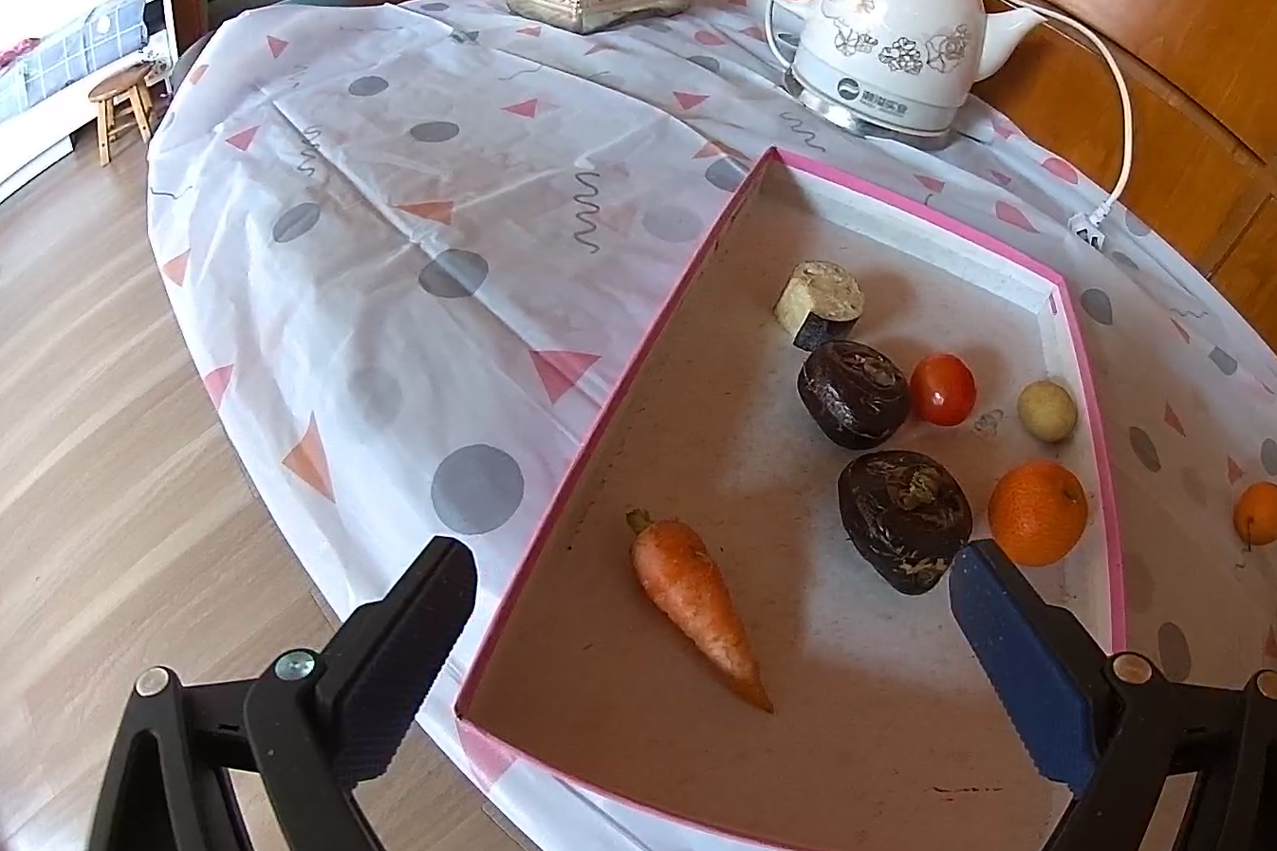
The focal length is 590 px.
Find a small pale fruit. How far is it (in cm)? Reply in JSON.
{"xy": [1045, 411], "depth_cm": 22.6}
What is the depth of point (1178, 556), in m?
0.214
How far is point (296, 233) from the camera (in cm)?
21.9
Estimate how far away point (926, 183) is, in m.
0.367
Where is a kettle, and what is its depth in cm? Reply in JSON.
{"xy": [897, 33], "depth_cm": 35.3}
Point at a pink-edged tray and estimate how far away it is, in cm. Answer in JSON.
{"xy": [887, 757], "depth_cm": 13.7}
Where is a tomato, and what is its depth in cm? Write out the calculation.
Pixel: (940, 380)
Edges: (938, 353), (948, 425)
Apparent size = sqrt((948 - 938)^2 + (425 - 353)^2) = 73 px
Real size: about 2.8 cm
Depth = focal length * real size / apparent size = 590 * 2.8 / 73 = 22.6 cm
